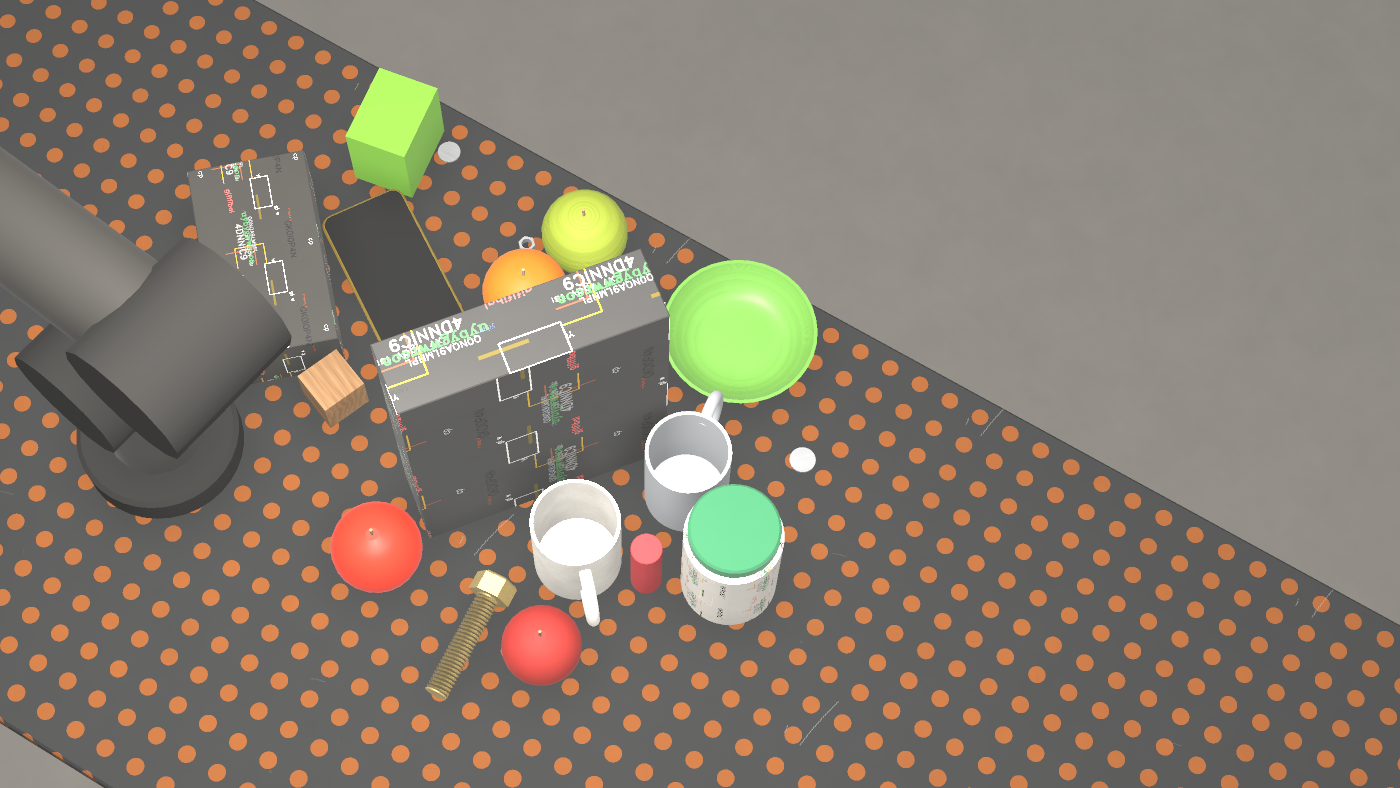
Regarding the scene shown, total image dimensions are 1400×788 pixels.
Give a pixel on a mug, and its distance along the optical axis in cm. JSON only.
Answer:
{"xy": [577, 536], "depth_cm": 192.4}

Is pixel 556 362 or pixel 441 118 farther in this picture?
pixel 441 118

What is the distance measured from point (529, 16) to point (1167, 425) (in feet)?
3.108

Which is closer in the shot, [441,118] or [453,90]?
[441,118]

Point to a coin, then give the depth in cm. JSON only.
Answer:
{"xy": [449, 152], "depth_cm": 205.3}

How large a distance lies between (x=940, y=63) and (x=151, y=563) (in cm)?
140.5

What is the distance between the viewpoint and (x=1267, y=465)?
277.0 centimetres

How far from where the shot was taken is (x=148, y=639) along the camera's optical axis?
1887 mm

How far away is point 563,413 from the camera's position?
1787mm

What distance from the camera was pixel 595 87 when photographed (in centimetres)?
293.4

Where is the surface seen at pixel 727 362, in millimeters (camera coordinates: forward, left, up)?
(1984, -23, 27)

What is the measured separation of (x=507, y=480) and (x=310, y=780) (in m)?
0.282

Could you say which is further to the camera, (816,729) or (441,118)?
(441,118)

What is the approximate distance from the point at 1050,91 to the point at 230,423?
1.381 metres

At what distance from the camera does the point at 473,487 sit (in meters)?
1.856

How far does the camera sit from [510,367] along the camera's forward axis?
66.01 inches

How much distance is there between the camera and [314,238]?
6.413 ft

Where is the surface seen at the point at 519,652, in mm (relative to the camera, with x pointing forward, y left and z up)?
(1835, 142, -203)

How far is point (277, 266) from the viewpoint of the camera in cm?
194.5
